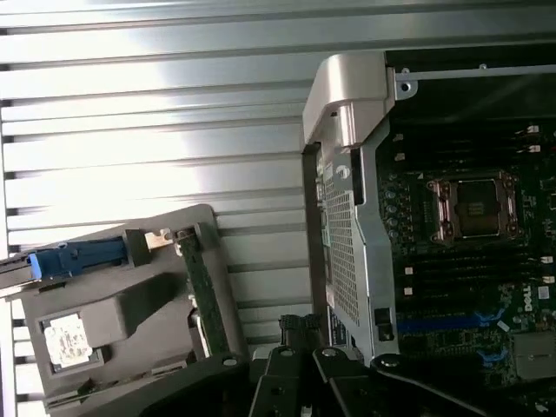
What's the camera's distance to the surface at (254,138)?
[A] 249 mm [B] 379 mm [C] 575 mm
[B]
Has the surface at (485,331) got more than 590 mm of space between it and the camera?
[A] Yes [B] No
[B]
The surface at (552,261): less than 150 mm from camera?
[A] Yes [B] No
[B]
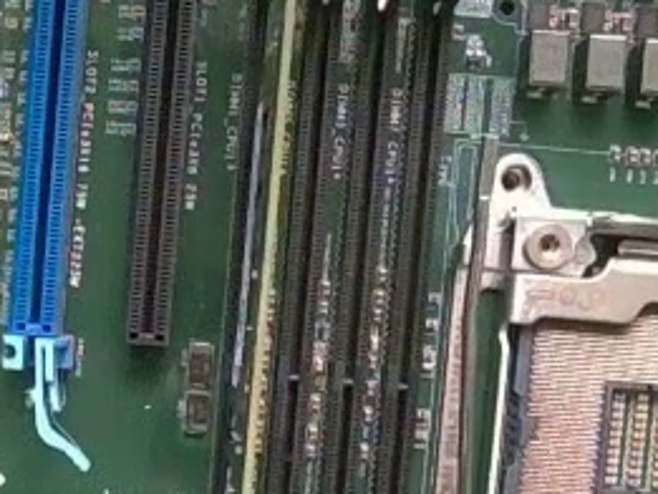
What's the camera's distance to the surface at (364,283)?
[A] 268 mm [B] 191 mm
[B]
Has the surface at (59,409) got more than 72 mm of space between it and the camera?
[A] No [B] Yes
[B]
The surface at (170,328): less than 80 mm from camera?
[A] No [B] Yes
[A]
